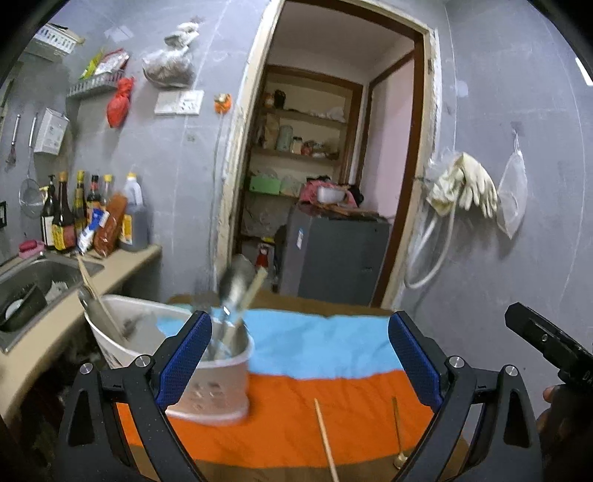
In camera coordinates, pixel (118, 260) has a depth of 52.3 cm.
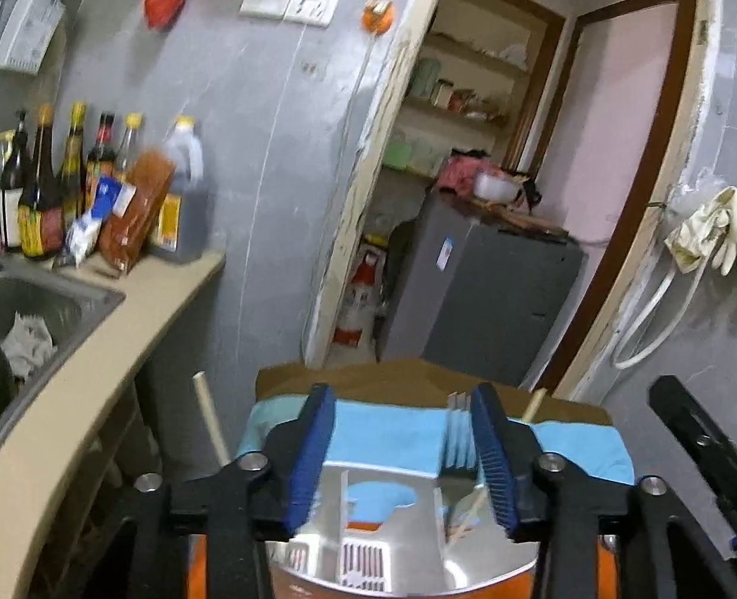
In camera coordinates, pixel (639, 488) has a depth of 5.7 cm.
